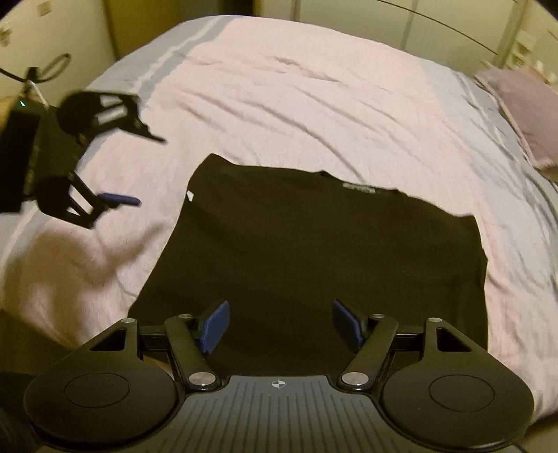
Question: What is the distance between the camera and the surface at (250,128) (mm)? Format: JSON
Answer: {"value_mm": 452}

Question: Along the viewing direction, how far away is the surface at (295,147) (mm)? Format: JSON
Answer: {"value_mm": 436}

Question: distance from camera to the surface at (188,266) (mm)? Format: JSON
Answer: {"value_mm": 305}

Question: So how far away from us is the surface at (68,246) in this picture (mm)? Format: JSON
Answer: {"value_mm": 288}

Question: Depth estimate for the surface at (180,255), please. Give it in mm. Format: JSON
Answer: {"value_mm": 311}

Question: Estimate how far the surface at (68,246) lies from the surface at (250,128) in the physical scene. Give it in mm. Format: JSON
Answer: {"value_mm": 374}

